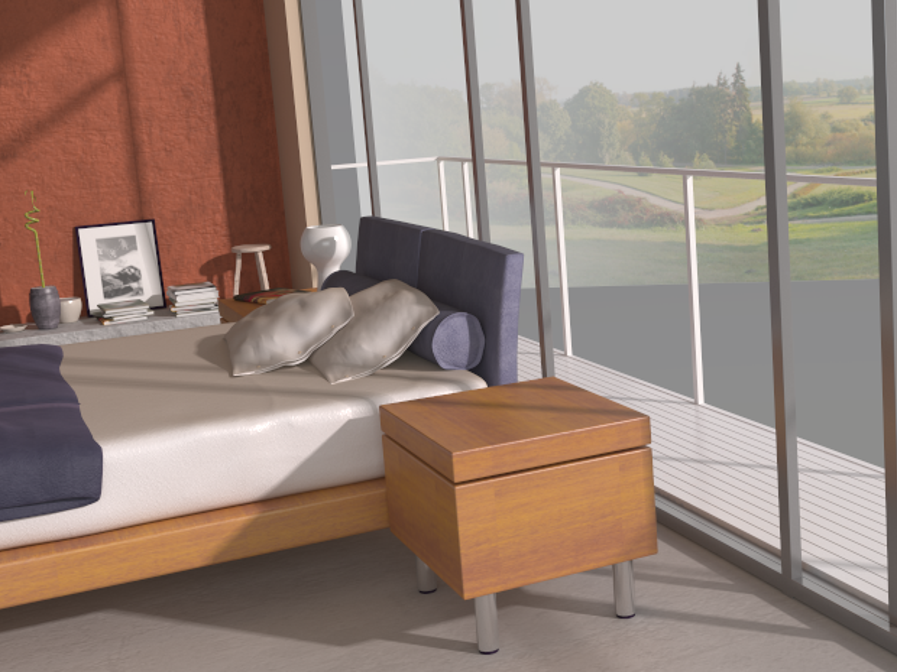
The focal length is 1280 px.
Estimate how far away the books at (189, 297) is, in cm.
773.0
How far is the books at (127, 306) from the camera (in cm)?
758.7
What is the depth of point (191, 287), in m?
7.718
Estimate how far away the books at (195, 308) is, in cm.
774.8
